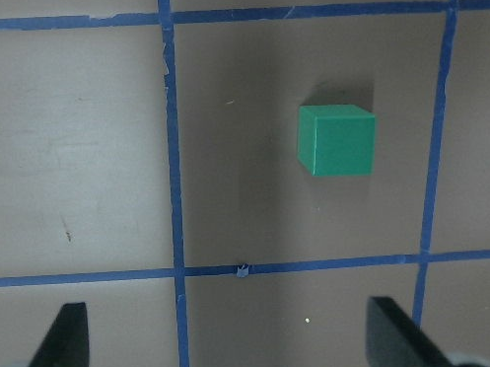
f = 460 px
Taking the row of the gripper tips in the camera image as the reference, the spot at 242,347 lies below it.
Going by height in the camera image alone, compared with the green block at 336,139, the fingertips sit lower.
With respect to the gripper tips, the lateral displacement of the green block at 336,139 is 10.8 cm to the right.
